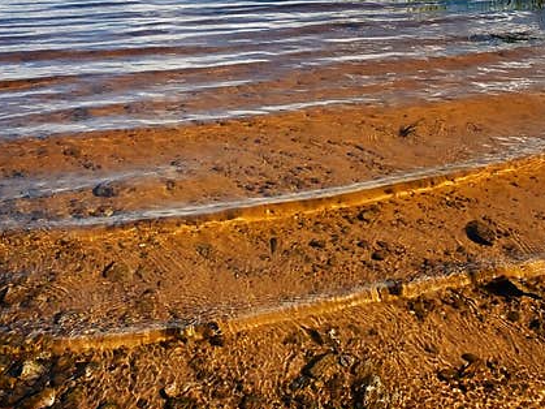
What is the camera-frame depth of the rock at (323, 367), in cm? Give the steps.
Edge pixels: (308, 376), (337, 357)
Physical span across the view ~ 13.8 cm
Span in the image = sqrt((337 - 308)**2 + (376 - 357)**2) = 35 px
Focal length ~ 550 px
Distance from the camera = focal length * physical span / span in the image = 550 * 13.8 / 35 = 216.9 cm
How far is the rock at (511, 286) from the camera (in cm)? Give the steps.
Edge pixels: (487, 282), (539, 298)
Physical span across the view ~ 26.9 cm
Span in the image = sqrt((539 - 487)**2 + (298 - 282)**2) = 54 px
Distance from the camera = focal length * physical span / span in the image = 550 * 26.9 / 54 = 274.0 cm
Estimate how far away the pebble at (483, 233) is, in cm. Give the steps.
Edge pixels: (464, 233), (497, 233)
Physical span across the view ~ 19.2 cm
Span in the image = 497 - 464 = 33 px
Distance from the camera = focal length * physical span / span in the image = 550 * 19.2 / 33 = 320.0 cm
